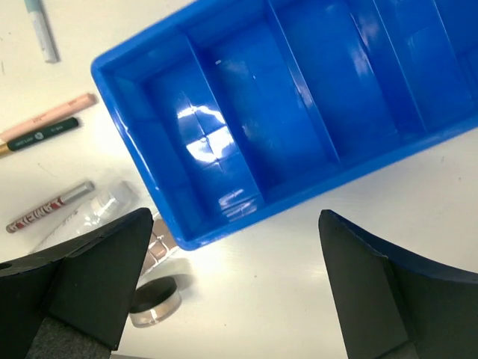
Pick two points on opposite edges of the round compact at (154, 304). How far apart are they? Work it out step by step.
True span: about 4.7 cm
Opposite edges: (146, 284), (161, 320)
Span in the image = sqrt((161 - 146)^2 + (320 - 284)^2) = 39 px
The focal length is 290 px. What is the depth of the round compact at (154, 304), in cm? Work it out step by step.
Distance from the camera = focal length * true span / span in the image = 290 * 4.7 / 39 = 34.9 cm
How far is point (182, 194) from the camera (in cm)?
31.5
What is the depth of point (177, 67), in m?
0.34
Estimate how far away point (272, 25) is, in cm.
30.8
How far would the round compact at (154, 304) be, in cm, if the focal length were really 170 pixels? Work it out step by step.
Distance from the camera = focal length * true span / span in the image = 170 * 4.7 / 39 = 20.5 cm
